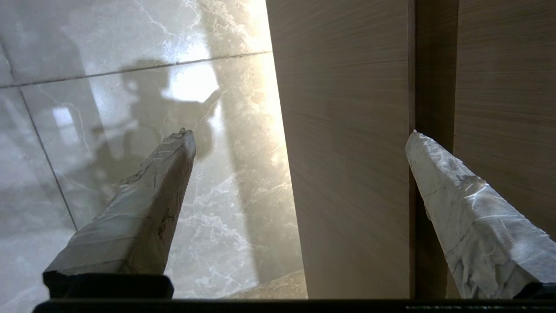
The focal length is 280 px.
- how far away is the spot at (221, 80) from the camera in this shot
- The camera is 58.5 cm from the spot at (221, 80).
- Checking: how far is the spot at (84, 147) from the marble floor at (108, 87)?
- Close to 12.6 cm.
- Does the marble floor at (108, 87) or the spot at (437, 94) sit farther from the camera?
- The marble floor at (108, 87) sits farther back.
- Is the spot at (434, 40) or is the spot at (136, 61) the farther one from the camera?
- the spot at (136, 61)
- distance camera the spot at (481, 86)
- The spot at (481, 86) sits about 13.2 cm away.
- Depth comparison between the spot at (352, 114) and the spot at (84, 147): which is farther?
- Probably the spot at (84, 147).
